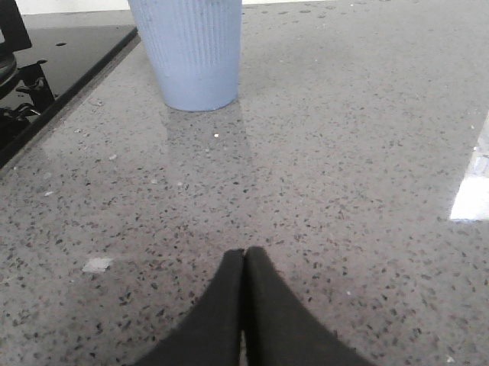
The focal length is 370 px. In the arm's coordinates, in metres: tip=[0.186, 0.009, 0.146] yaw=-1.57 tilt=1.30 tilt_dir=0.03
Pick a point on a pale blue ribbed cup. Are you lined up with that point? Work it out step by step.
Pale blue ribbed cup: pixel (191, 37)
Spot straight below the gripper: (258, 329)
Gap right in the image ~ -0.029 m
Gap up in the image ~ 0.160 m
Image right, in the arm's axes = (cos(yaw), sin(yaw)) = (cos(-1.57), sin(-1.57)) = (0.001, -1.000)
Image up, in the arm's axes = (-sin(yaw), cos(yaw)) = (1.000, 0.001)
Move = gap right * image right + gap up * image up = -0.029 * (0.001, -1.000) + 0.160 * (1.000, 0.001) = (0.160, 0.029) m
Target = tip + move = (0.186, 0.009) + (0.160, 0.029) = (0.346, 0.038) m
Length of the move = sqrt(0.160**2 + 0.029**2) = 0.163 m
Lined up (within 0.02 m)? 0.163 >= 0.02, so no
